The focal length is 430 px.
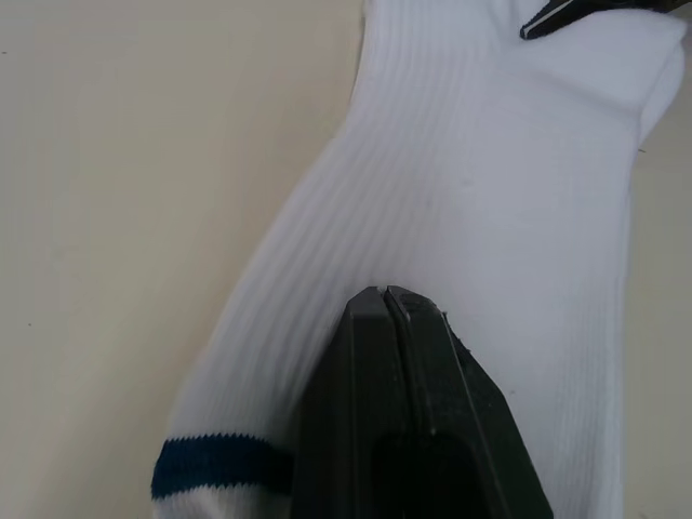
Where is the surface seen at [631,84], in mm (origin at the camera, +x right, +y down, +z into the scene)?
(89, -54, 130)

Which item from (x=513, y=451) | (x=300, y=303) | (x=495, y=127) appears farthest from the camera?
(x=495, y=127)

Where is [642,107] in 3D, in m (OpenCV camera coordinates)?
(0.091, -0.046, 0.129)

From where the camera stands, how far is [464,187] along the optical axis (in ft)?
0.364

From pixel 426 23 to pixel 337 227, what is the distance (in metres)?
0.074

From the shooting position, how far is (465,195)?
0.361 feet

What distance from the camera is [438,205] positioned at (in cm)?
10.7

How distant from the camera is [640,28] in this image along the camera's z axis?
0.441 ft

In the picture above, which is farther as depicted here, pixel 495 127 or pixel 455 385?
pixel 495 127

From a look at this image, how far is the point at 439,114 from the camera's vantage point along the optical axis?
4.70 inches

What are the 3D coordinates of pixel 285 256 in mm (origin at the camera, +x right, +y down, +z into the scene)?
(-13, 0, 90)

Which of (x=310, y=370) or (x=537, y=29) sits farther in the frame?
(x=537, y=29)

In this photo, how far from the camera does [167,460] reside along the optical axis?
0.216 ft

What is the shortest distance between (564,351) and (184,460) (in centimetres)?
7.9

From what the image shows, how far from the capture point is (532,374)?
0.091m

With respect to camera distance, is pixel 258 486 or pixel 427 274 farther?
pixel 427 274

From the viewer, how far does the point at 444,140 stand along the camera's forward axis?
0.116 metres

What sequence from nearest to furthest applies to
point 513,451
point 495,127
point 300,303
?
1. point 513,451
2. point 300,303
3. point 495,127

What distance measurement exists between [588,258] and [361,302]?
6.7cm

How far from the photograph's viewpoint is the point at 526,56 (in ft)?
0.426

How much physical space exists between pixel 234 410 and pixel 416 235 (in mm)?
57

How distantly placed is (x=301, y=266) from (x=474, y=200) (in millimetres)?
50

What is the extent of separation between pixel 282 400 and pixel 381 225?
0.047 meters
